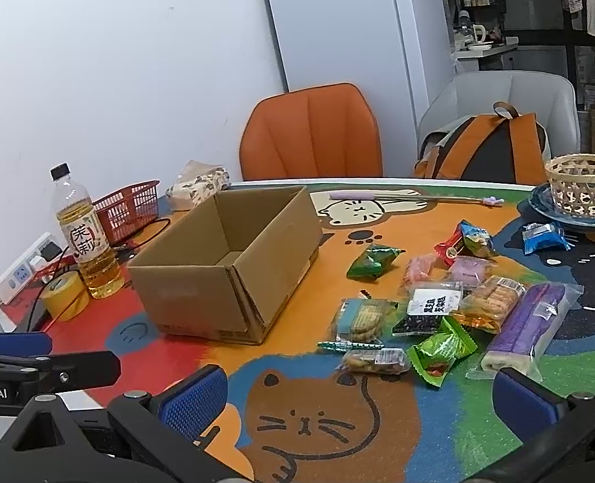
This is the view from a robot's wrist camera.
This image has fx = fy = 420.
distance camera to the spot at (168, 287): 43.5 centimetres
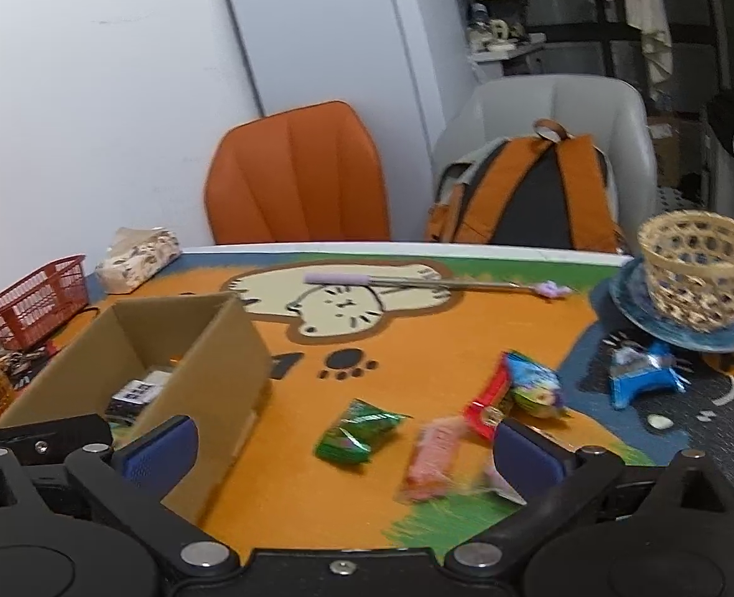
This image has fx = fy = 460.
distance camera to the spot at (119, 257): 69.8 centimetres
